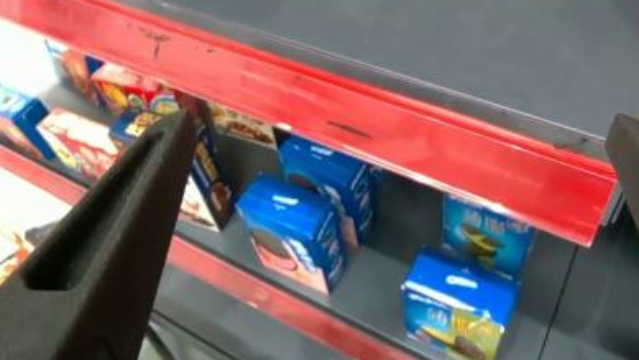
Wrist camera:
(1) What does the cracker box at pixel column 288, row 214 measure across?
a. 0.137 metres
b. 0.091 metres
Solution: a
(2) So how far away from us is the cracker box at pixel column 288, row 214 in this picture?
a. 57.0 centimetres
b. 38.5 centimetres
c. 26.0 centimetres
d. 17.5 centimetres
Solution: a
